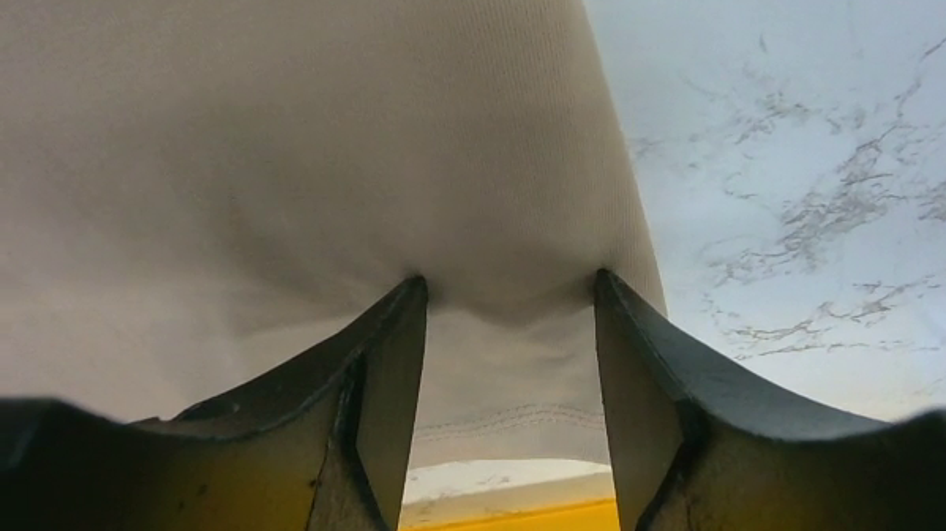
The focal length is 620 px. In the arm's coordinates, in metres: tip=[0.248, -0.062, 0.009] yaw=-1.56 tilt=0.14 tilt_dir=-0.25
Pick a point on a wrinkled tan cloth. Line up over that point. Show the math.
Wrinkled tan cloth: pixel (304, 81)
Going straight down, the gripper lands at: (507, 287)
Error right in the picture ≈ -0.036 m
Error up in the picture ≈ 0.056 m
Picture right, in the arm's axes = (cos(yaw), sin(yaw)) = (cos(-1.56), sin(-1.56)) = (0.011, -1.000)
Picture up, in the arm's axes = (-sin(yaw), cos(yaw)) = (1.000, 0.011)
Move = error right × picture right + error up × picture up = -0.036 × (0.011, -1.000) + 0.056 × (1.000, 0.011) = (0.056, 0.037) m
Target = tip + move = (0.248, -0.062) + (0.056, 0.037) = (0.304, -0.025) m
Length of the move = √(0.056² + 0.037²) = 0.067 m
Lined up before the move (within 0.02 m)? 0.067 ≥ 0.02, so no
